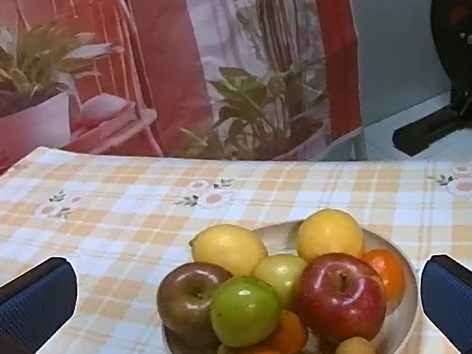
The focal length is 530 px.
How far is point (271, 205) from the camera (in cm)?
54.2
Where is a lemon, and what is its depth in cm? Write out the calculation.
Pixel: (227, 249)
Edge pixels: (197, 235), (260, 260)
Size in pixels = √((260 - 197)² + (260 - 235)²) = 68 px
Real size ≈ 5.5 cm
Depth = focal length × real size / size in pixels = 530 × 5.5 / 68 = 42.9 cm
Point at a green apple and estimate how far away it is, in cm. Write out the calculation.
Pixel: (245, 310)
Edge pixels: (212, 327), (277, 294)
Size in pixels = √((277 - 212)² + (327 - 294)²) = 73 px
Real size ≈ 4.7 cm
Depth = focal length × real size / size in pixels = 530 × 4.7 / 73 = 34.1 cm
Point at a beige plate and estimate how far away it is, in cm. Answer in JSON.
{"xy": [405, 322], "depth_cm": 34.5}
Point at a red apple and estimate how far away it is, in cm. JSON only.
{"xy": [340, 296], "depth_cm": 33.3}
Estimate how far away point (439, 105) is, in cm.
165.9
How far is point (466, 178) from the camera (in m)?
0.512
